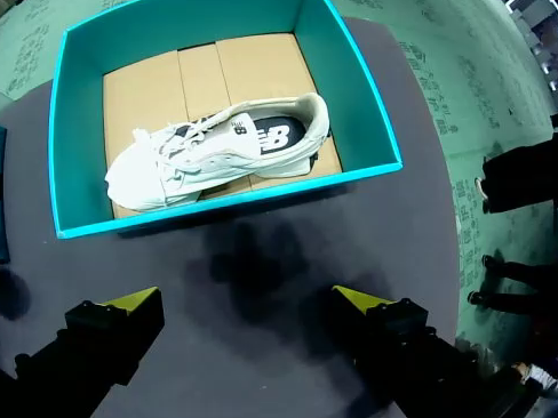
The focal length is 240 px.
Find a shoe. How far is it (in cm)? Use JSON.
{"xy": [207, 153], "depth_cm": 24.9}
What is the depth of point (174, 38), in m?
0.313
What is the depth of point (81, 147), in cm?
26.0
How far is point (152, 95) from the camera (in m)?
0.338
